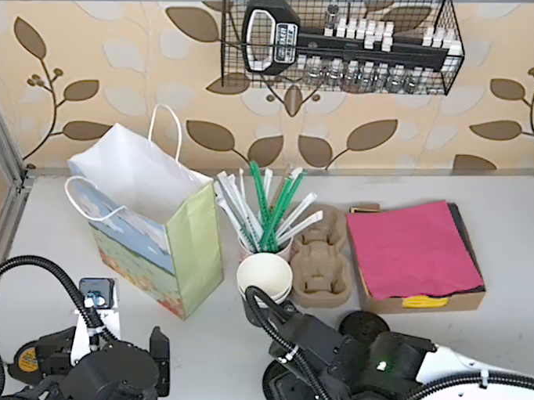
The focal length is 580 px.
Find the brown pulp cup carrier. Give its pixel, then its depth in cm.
(321, 265), 101.6 cm
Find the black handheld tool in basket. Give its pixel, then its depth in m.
(272, 41), 0.860 m
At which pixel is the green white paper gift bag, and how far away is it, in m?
(157, 220), 0.817 m
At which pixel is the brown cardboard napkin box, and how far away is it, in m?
(458, 300), 0.993 m
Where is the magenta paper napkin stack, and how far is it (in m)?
(419, 250), 1.048 m
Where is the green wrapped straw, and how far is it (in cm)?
(268, 220), 98.2 cm
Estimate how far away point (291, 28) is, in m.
0.836
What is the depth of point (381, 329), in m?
0.973
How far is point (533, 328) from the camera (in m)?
0.996
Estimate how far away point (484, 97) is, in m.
1.115
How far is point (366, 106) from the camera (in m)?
1.142
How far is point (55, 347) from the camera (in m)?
0.611
